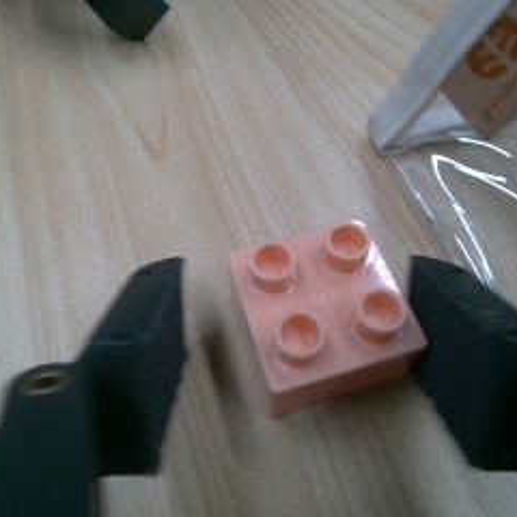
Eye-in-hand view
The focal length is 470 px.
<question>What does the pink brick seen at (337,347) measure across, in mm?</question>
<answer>28 millimetres</answer>
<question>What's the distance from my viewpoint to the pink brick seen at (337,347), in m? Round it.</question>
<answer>0.09 metres</answer>
